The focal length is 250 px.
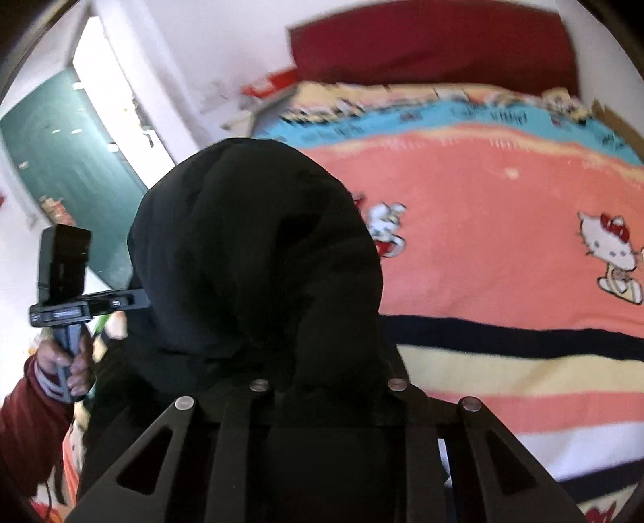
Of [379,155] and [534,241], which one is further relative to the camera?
[379,155]

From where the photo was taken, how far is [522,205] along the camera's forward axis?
31.1 cm

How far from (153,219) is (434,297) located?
0.924ft

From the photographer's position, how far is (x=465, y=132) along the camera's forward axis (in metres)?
0.49

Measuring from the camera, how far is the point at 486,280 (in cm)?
26.1

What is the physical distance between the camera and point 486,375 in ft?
0.64

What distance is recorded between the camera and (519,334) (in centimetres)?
20.5

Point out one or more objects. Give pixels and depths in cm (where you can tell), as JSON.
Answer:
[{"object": "green door", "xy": [73, 169]}, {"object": "blanket", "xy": [503, 250], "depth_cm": 27.7}]

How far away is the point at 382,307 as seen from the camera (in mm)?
292

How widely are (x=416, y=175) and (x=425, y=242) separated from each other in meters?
0.18

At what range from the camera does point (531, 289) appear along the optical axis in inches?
9.02

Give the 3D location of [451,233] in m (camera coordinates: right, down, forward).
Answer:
(0.179, -0.058, 0.323)

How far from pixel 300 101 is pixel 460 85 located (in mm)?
767

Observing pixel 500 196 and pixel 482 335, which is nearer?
pixel 482 335

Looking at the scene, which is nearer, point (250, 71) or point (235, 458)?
point (235, 458)

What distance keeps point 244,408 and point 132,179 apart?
216.1cm

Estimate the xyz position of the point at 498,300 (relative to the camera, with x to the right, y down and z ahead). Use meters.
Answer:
(0.200, 0.031, 0.240)

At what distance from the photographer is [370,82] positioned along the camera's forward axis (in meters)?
0.92
